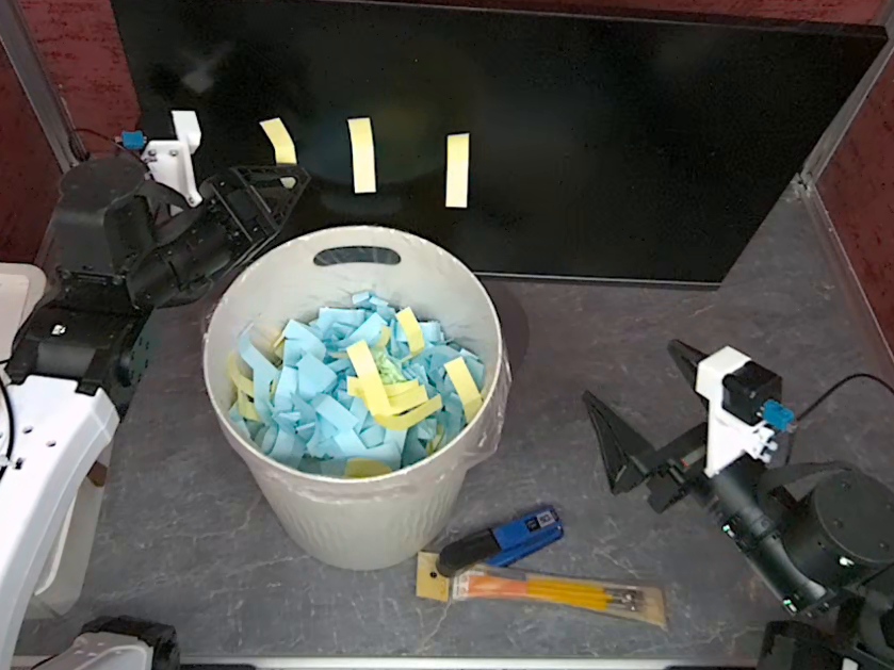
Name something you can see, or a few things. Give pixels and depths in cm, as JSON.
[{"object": "pile of paper strips", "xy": [362, 386], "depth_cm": 71.5}, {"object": "blue and black stapler", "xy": [509, 542], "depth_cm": 86.6}]
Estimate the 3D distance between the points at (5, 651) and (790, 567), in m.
0.499
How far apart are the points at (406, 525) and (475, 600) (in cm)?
15.7
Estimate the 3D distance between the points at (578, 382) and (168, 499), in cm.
52.0
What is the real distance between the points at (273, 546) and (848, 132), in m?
1.018
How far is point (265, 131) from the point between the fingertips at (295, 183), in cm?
5.4
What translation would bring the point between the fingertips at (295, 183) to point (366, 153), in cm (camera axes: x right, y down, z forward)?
6.5, -2.7, 0.0
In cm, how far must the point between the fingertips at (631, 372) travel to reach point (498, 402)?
11.6
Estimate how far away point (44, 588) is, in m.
0.753
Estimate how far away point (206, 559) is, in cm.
84.8
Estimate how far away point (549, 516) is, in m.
0.841
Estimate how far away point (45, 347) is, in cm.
51.6
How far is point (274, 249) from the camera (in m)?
0.740
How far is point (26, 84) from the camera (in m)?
1.116
